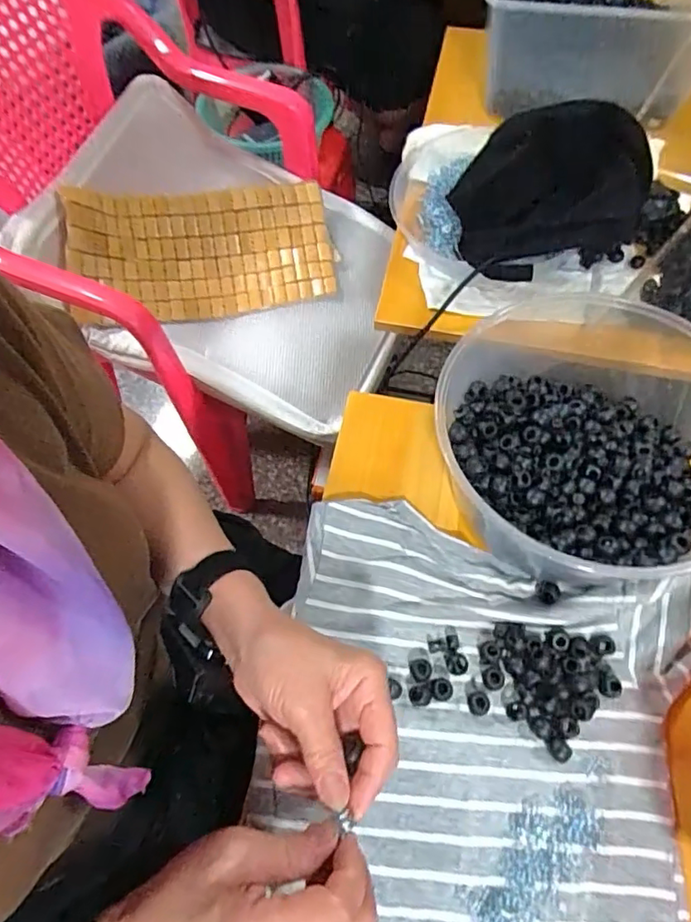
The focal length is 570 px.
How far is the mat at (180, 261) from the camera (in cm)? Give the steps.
Edges: (64, 259), (334, 253)
Actual span: about 38.3 cm
Apparent span = sqrt((334 - 64)^2 + (259 - 253)^2) = 270 px
Distance from the camera = focal length * actual span / apparent span = 570 * 38.3 / 270 = 80.9 cm
